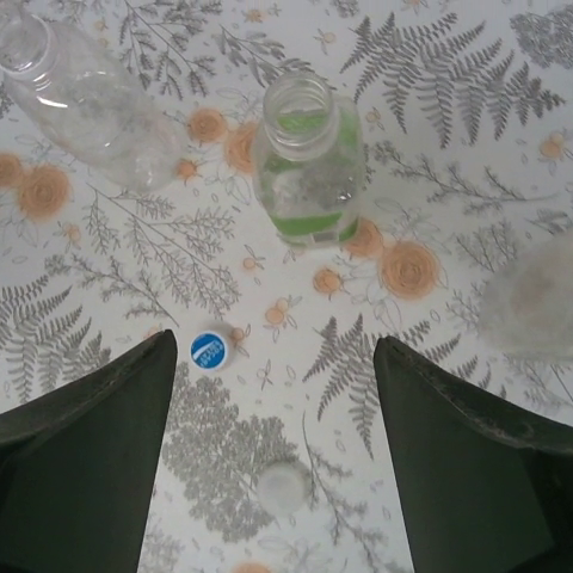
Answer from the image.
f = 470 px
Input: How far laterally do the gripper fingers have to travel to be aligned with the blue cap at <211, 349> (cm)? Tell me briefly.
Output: Looks like 4.5 cm to the left.
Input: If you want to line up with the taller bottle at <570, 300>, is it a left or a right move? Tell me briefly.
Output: right
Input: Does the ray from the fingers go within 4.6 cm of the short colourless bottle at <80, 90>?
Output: no
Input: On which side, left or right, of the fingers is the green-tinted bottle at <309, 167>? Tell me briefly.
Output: Right, as far as I can tell.
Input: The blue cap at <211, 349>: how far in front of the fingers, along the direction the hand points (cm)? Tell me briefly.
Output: Close to 9.3 cm.
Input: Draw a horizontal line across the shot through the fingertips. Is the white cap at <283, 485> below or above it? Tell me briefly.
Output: The white cap at <283, 485> appears below the fingertips in the shot.
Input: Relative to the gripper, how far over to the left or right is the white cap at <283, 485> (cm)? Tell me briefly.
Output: Best guess: 0.5 cm to the right.
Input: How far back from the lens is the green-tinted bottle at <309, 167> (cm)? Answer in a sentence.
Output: Its depth is about 20.9 cm.
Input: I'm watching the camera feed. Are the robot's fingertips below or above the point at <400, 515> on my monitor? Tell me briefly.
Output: The robot's fingertips appear above the point at <400, 515> in the image.
